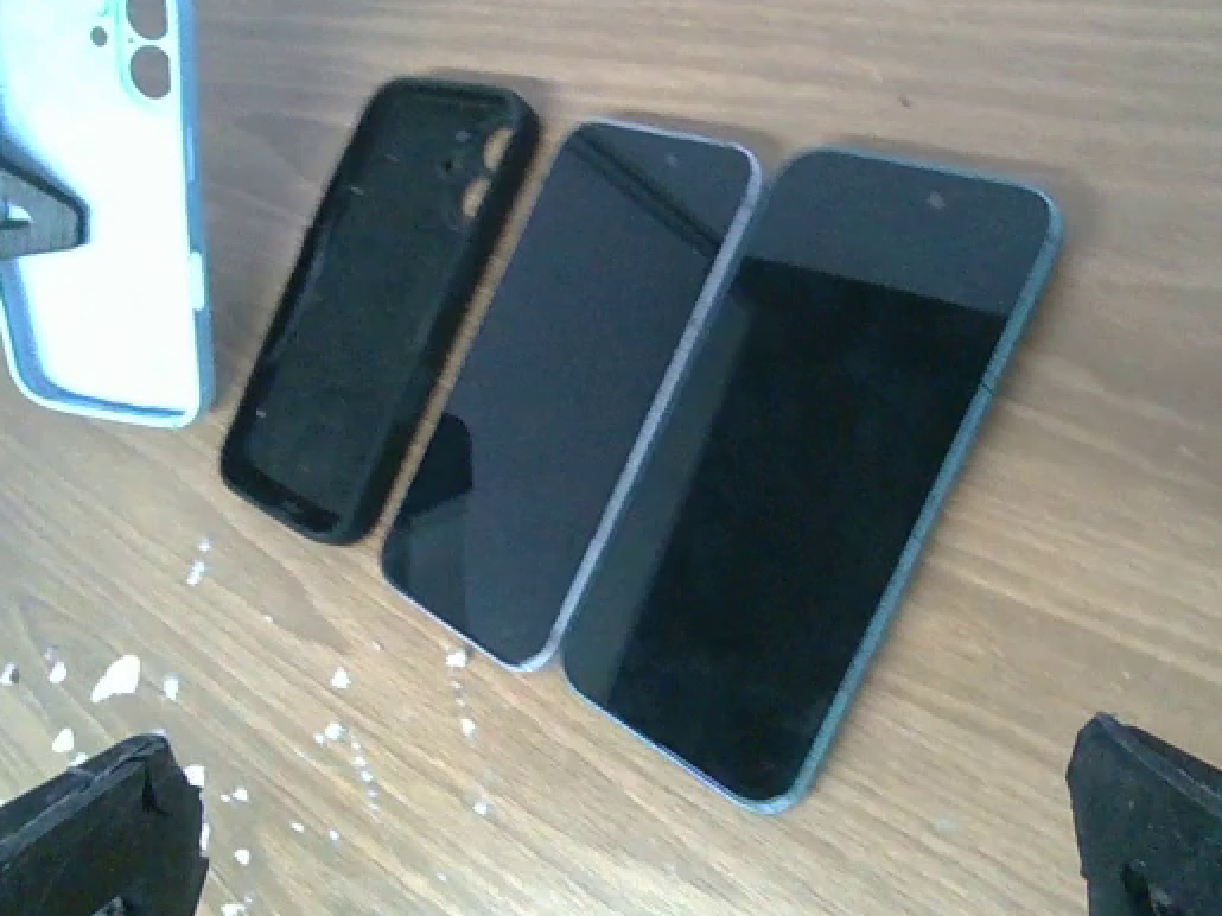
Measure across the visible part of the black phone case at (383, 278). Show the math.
Physical size ≈ 15.3 cm
Opposite edges: (281, 519), (467, 83)
Size in pixels = sqrt((467 - 281)^2 + (519 - 83)^2) = 474 px
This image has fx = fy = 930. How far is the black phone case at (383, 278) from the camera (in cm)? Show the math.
Distance from the camera = focal length * physical size / size in pixels = 930 * 15.3 / 474 = 30.0 cm
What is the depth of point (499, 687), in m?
0.25
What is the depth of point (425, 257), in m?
0.29
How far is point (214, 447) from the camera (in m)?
0.34
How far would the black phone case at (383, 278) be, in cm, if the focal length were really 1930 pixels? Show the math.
Distance from the camera = focal length * physical size / size in pixels = 1930 * 15.3 / 474 = 62.3 cm
